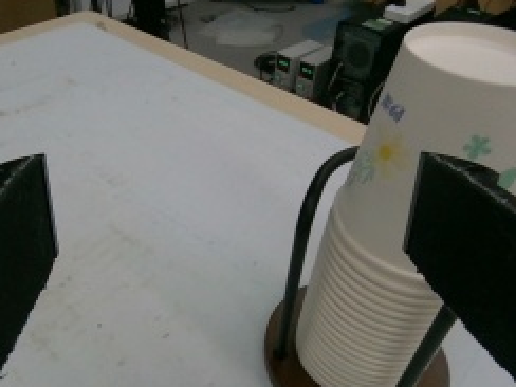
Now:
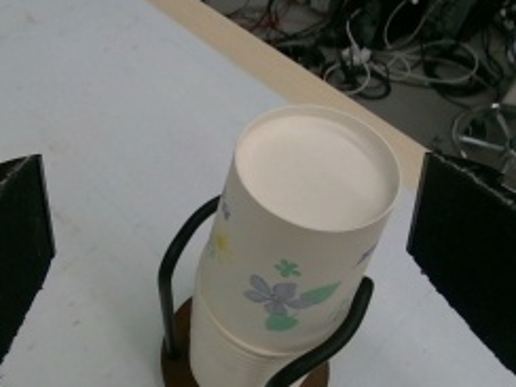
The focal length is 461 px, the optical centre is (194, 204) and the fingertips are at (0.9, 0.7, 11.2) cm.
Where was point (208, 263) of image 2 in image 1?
[357, 192]
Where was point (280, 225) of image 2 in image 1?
[476, 91]
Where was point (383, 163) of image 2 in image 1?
out of view
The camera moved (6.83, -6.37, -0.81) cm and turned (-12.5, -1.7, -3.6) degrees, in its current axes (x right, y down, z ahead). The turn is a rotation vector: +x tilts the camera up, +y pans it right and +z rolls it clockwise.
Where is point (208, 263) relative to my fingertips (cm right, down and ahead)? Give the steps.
Match in image 1: (357, 192)
Lens distortion: small
Corrected for the turn = (357, 192) rotated by (12.5, 1.7, 3.6) degrees = (381, 100)
Disparity in x = 381 - 208 = 173 px
Pixels from centre = 381 - 194 = 187 px
Depth = (focal length × move right - pixels from centre × move ahead) / disparity = (461 × 6.83 - 187 × (-0.81)) / 173 = (3148.63 - (-151.47)) / 173 = 3300.1 / 173 = 19.1 cm
Right of the camera = (x - centre x) × depth / focal length = (208 - 194) × 19.1 / 461 = 0.6 cm
Down from the camera = (y - centre y) × depth / focal length = (263 - 204) × 19.1 / 461 = 2.4 cm
Offset = (right, down, depth) - fingertips = (0.6, 2.4, 19.1) - (0.9, 0.7, 11.2) = (-0.3, 1.7, 7.9) cm
Would closing now pinch that exact spot? no
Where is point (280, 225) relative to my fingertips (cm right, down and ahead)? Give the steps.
Match in image 1: (476, 91)
Lens distortion: small
Corrected for the turn = (476, 91) rotated by (12.5, 1.7, 3.6) degrees = (529, -6)
Disparity in x = 529 - 280 = 249 px
Pixels from centre = 529 - 194 = 335 px
Depth = (focal length × move right - pixels from centre × move ahead) / disparity = (461 × 6.83 - 335 × (-0.81)) / 249 = (3148.63 - (-271.35)) / 249 = 3419.98 / 249 = 13.7 cm
Right of the camera = (x - centre x) × depth / focal length = (280 - 194) × 13.7 / 461 = 2.6 cm
Down from the camera = (y - centre y) × depth / focal length = (225 - 204) × 13.7 / 461 = 0.6 cm
Offset = (right, down, depth) - fingertips = (2.6, 0.6, 13.7) - (0.9, 0.7, 11.2) = (1.7, -0.1, 2.5) cm
Would closing now pinch that exact spot? no
